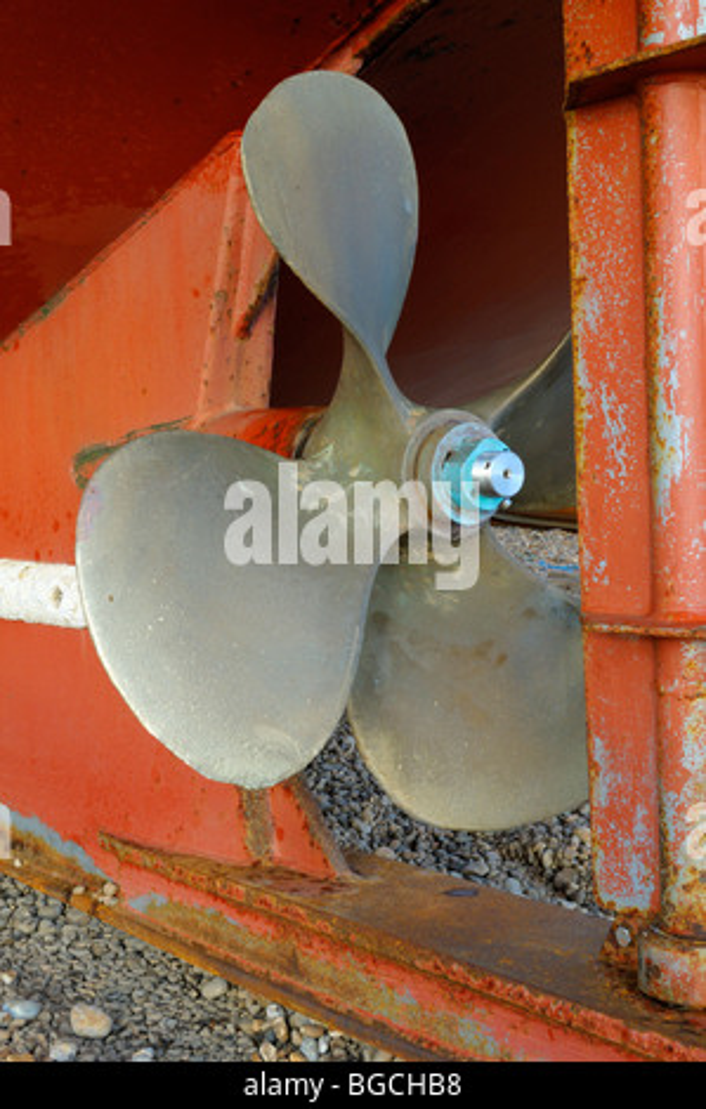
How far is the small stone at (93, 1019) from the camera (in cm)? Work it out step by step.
Edges: (69, 1021), (112, 1022)
Actual size ~ 6.5 cm
Apparent size = sqrt((112 - 69)**2 + (1022 - 1021)**2) = 43 px
Focal length ~ 1180 px
Depth = focal length * actual size / apparent size = 1180 * 6.5 / 43 = 178.4 cm
